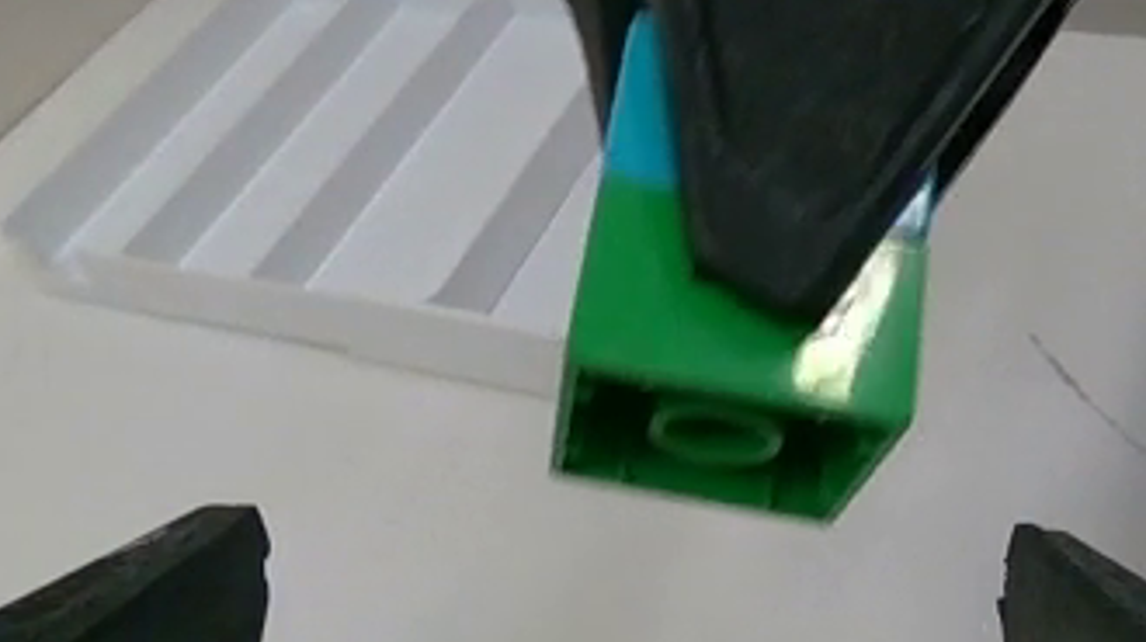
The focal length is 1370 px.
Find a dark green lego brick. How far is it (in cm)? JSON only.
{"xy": [699, 393], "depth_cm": 12.9}
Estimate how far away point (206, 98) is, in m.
0.782
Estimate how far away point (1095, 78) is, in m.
0.663
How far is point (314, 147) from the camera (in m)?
0.734
